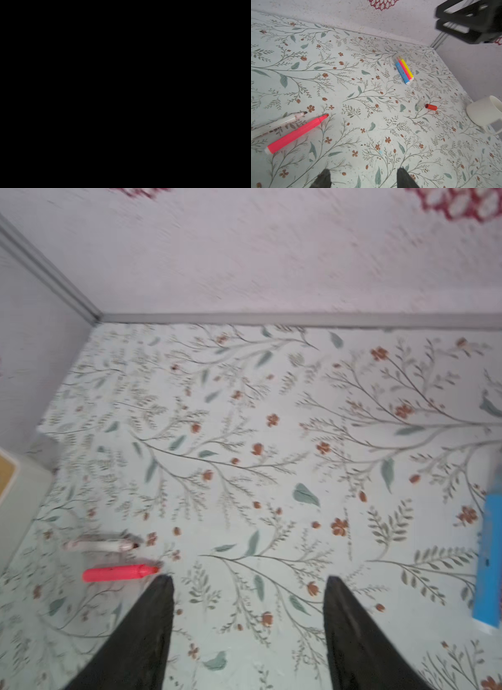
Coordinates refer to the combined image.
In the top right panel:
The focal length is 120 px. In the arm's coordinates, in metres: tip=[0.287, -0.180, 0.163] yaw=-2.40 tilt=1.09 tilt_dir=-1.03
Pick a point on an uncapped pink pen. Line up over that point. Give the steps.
Uncapped pink pen: pixel (296, 134)
Spot straight below the gripper: (333, 185)
Gap right in the image ≈ -0.080 m
Gap up in the image ≈ 0.077 m
Image right, in the arm's axes = (cos(yaw), sin(yaw)) = (cos(-2.40), sin(-2.40)) = (-0.737, -0.675)
Image up, in the arm's axes = (-sin(yaw), cos(yaw)) = (0.675, -0.737)
Move = gap right * image right + gap up * image up = -0.080 * (-0.737, -0.675) + 0.077 * (0.675, -0.737) = (0.111, -0.003) m
Target = tip + move = (0.287, -0.180) + (0.111, -0.003) = (0.398, -0.183) m
Distance to move = sqrt(0.111^2 + (-0.003)^2) = 0.111 m
Lined up already (within 0.02 m)? 0.111 >= 0.02, so no
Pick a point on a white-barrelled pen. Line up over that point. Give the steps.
White-barrelled pen: pixel (261, 131)
Spot straight below the gripper: (333, 185)
Gap right in the image ≈ -0.136 m
Gap up in the image ≈ 0.076 m
Image right, in the arm's axes = (cos(yaw), sin(yaw)) = (cos(-2.40), sin(-2.40)) = (-0.737, -0.675)
Image up, in the arm's axes = (-sin(yaw), cos(yaw)) = (0.675, -0.737)
Move = gap right * image right + gap up * image up = -0.136 * (-0.737, -0.675) + 0.076 * (0.675, -0.737) = (0.152, 0.036) m
Target = tip + move = (0.287, -0.180) + (0.152, 0.036) = (0.439, -0.144) m
Distance to move = sqrt(0.152^2 + 0.036^2) = 0.156 m
Lined up already (within 0.02 m)? 0.156 >= 0.02, so no
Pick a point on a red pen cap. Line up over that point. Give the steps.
Red pen cap: pixel (431, 107)
Spot straight below the gripper: (333, 185)
Gap right in the image ≈ 0.304 m
Gap up in the image ≈ 0.216 m
Image right, in the arm's axes = (cos(yaw), sin(yaw)) = (cos(-2.40), sin(-2.40)) = (-0.737, -0.675)
Image up, in the arm's axes = (-sin(yaw), cos(yaw)) = (0.675, -0.737)
Move = gap right * image right + gap up * image up = 0.304 * (-0.737, -0.675) + 0.216 * (0.675, -0.737) = (-0.078, -0.364) m
Target = tip + move = (0.287, -0.180) + (-0.078, -0.364) = (0.209, -0.544) m
Distance to move = sqrt((-0.078)^2 + (-0.364)^2) = 0.372 m
Lined up already (within 0.02 m)? 0.372 >= 0.02, so no
